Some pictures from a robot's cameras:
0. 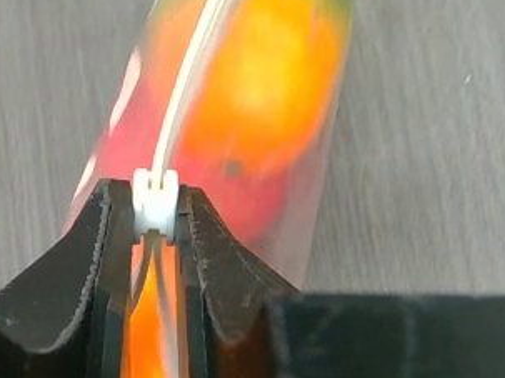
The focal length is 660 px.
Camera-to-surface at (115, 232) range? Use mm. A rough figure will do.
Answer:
114 mm
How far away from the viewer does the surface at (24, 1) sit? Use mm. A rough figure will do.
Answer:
416 mm
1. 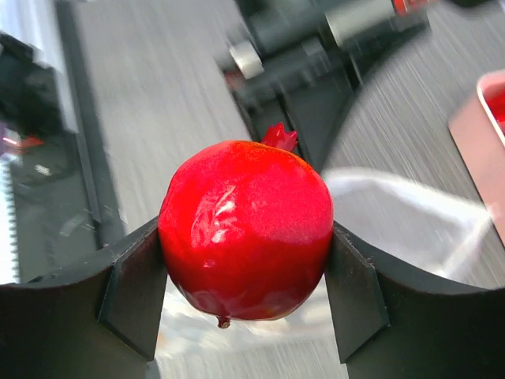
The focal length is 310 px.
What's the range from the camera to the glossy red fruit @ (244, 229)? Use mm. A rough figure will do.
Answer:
99 mm
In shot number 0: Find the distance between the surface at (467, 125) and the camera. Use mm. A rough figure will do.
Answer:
355 mm
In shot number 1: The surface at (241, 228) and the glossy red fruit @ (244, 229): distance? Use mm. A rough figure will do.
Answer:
1 mm
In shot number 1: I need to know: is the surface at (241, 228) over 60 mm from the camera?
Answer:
yes
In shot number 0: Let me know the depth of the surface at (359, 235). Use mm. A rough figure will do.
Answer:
366 mm
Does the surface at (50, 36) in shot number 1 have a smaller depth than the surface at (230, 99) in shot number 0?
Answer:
no
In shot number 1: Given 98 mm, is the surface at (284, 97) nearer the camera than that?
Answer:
no
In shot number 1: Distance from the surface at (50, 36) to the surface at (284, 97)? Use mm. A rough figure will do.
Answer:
552 mm
